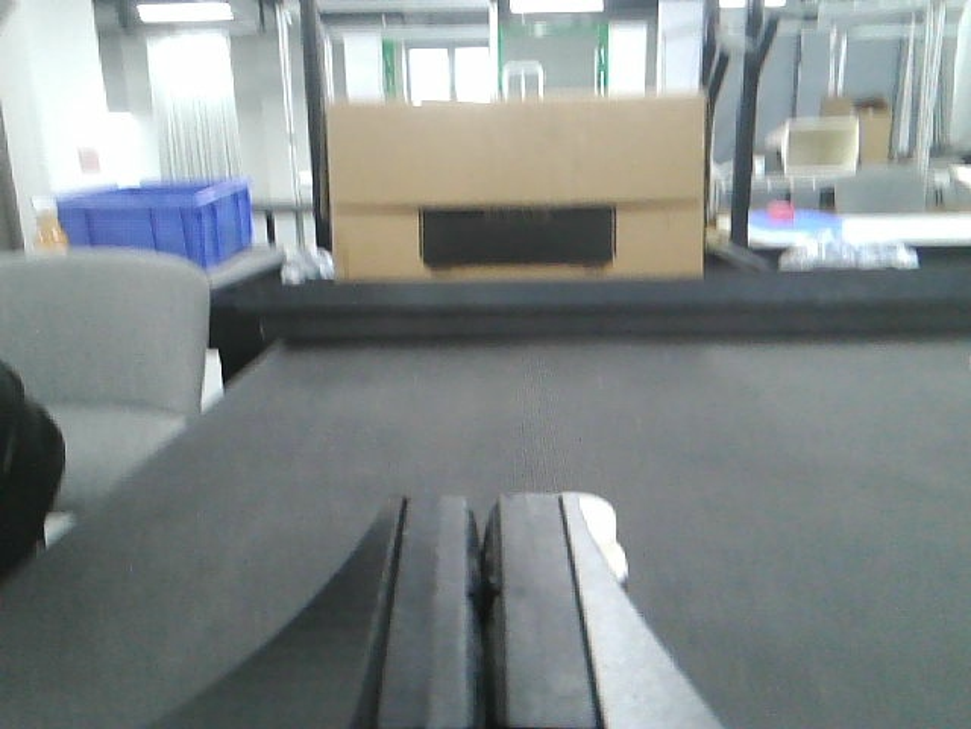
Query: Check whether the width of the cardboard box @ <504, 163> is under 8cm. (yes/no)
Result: No
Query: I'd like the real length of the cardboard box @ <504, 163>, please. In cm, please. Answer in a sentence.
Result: Judging from the image, the cardboard box @ <504, 163> is about 45.2cm long.
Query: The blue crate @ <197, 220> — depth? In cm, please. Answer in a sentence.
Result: The blue crate @ <197, 220> has a depth from the camera of 144.7cm.
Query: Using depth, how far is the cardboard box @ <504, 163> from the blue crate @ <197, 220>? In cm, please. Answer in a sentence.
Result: The distance of the cardboard box @ <504, 163> from the blue crate @ <197, 220> is about 79.3cm.
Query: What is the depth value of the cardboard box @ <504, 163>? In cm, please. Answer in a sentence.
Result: The camera depth at the cardboard box @ <504, 163> is 88.9cm.
